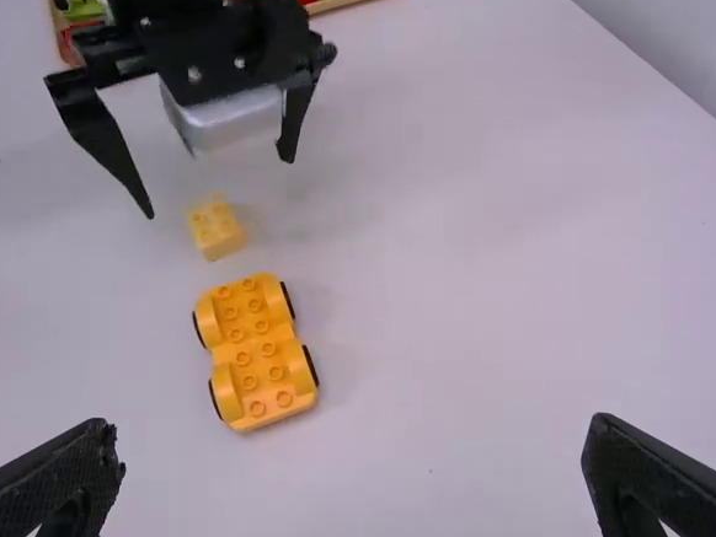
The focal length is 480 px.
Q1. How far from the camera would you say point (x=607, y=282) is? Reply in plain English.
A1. Point (x=607, y=282) appears at a camera distance of 33.5 centimeters.

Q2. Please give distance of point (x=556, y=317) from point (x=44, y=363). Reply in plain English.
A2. Going straight from point (x=556, y=317) to point (x=44, y=363) covers 33.8 centimeters.

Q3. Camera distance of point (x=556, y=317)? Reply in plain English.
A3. Looking through the camera, point (x=556, y=317) is about 32.2 centimeters away.

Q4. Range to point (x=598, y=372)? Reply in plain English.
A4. The camera is separated from point (x=598, y=372) by 30.2 centimeters.

